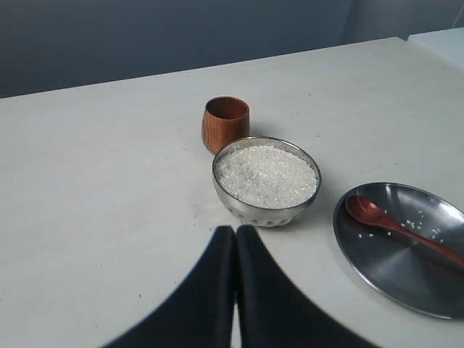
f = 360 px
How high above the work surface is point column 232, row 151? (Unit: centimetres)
5.5 centimeters
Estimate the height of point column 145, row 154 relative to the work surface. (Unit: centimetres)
0.0 centimeters
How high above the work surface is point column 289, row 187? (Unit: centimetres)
5.6 centimeters
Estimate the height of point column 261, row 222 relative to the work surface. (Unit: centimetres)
4.0 centimeters
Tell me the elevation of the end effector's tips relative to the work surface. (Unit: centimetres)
26.7 centimeters
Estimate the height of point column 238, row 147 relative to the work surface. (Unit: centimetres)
5.6 centimeters
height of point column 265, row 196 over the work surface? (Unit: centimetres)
5.9 centimeters
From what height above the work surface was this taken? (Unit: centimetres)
36.8 centimeters
